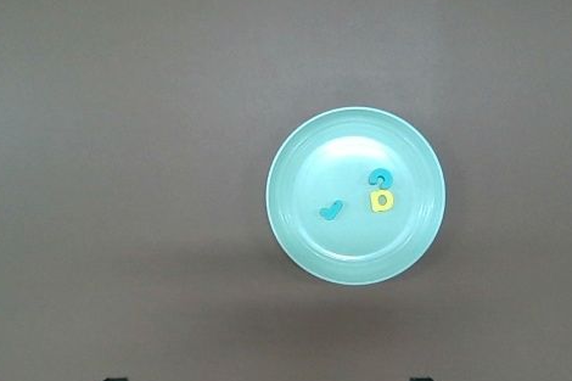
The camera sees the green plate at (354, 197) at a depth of 540 mm.
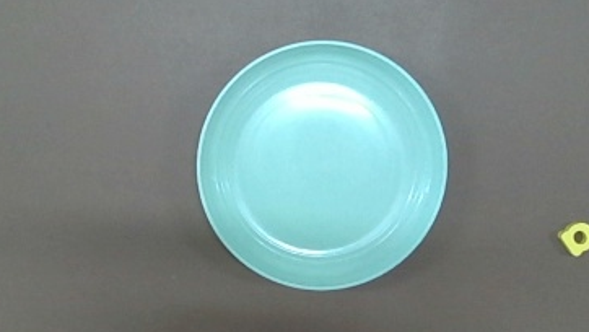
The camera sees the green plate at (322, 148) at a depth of 514 mm.
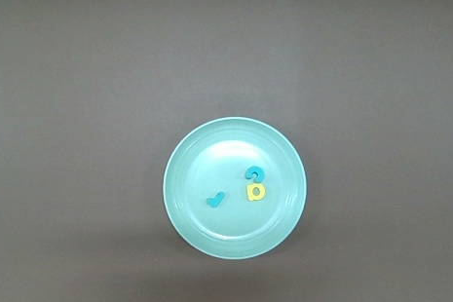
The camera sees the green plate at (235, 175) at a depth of 538 mm.
